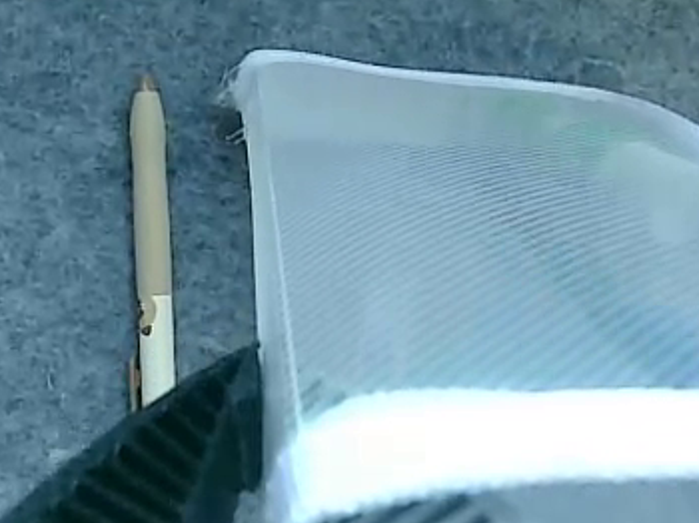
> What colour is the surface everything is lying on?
Blue-grey
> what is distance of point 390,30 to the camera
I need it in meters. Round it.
0.29 metres
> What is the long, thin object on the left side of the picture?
A pen
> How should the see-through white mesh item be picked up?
Gently, by its bound edge
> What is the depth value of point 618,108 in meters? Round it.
0.30 metres
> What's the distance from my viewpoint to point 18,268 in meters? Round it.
0.28 metres
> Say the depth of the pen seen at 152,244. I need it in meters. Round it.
0.28 metres
